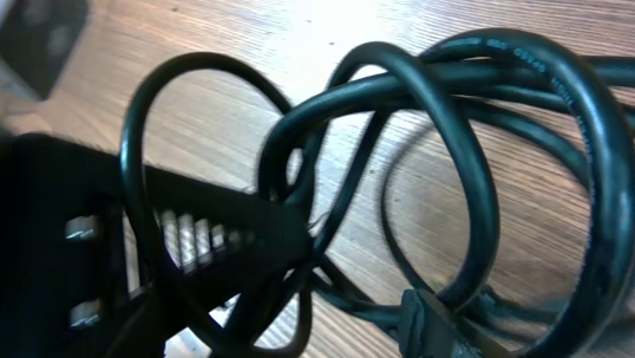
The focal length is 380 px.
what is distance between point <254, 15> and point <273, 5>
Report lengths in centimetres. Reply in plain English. The segment joining point <254, 15> and point <273, 5> has a length of 2.2 cm.
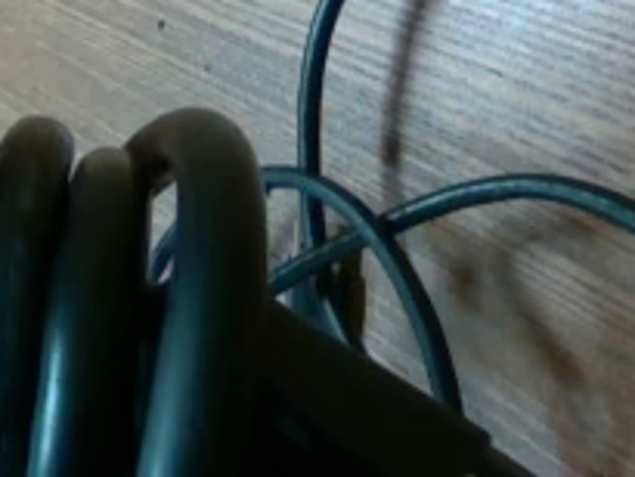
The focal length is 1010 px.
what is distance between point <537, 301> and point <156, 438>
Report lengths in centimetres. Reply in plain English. The segment joining point <537, 301> and point <156, 438> has a length of 17.9 cm.
